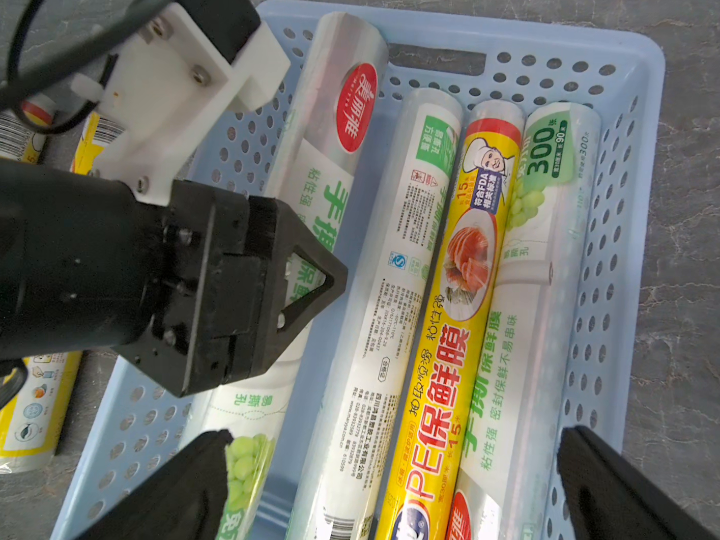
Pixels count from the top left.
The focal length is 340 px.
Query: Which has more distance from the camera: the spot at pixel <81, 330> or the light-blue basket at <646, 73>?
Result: light-blue basket at <646, 73>
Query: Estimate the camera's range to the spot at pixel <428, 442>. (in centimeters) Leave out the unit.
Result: 20
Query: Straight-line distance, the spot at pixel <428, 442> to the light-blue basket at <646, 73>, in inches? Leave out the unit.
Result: 9
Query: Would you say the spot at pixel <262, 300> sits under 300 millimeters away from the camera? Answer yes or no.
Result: Yes
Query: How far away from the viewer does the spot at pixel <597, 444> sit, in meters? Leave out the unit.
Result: 0.08
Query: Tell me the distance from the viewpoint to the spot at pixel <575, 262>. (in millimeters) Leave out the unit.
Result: 195
